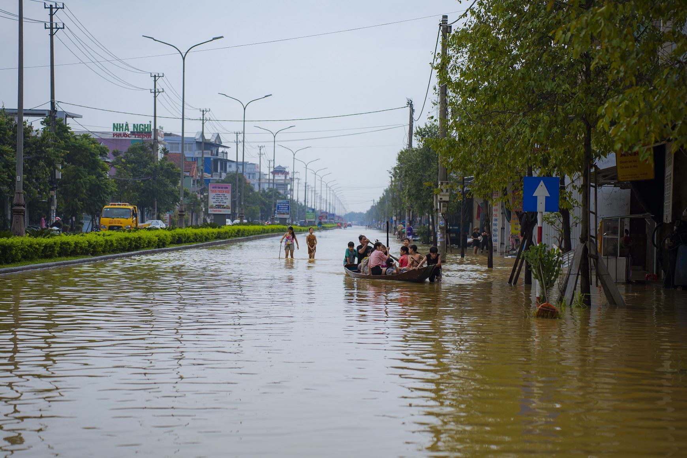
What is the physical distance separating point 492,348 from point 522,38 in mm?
7847

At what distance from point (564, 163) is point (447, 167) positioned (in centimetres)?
378

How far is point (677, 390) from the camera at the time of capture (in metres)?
7.09

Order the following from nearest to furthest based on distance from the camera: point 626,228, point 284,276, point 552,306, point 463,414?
point 463,414, point 552,306, point 284,276, point 626,228

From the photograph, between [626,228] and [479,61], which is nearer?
[479,61]

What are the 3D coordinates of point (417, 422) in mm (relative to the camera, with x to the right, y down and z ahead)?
(603, 1577, 5855)

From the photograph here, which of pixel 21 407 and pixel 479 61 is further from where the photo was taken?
pixel 479 61

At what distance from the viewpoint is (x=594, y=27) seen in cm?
825

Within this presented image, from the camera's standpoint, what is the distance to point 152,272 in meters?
22.4

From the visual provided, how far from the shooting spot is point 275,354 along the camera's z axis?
8.76 m

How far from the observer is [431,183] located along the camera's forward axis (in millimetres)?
32906

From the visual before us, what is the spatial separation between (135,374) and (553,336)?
6.10 m

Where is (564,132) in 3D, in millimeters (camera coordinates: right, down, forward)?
(4294, -1872, 14008)

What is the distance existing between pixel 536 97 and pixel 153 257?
67.1 feet

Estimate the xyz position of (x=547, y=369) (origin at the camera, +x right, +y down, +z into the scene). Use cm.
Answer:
(228, 158, 806)

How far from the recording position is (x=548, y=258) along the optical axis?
48.5ft

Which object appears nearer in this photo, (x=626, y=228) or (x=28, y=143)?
(x=626, y=228)

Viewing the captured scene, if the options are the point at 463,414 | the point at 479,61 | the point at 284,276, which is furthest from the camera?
the point at 284,276

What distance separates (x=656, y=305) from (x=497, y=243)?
27.7 metres

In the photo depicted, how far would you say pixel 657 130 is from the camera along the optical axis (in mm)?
7820

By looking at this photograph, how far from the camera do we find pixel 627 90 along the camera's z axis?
8438 millimetres

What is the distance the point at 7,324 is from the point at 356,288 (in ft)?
30.7

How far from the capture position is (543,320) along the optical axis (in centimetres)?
1246
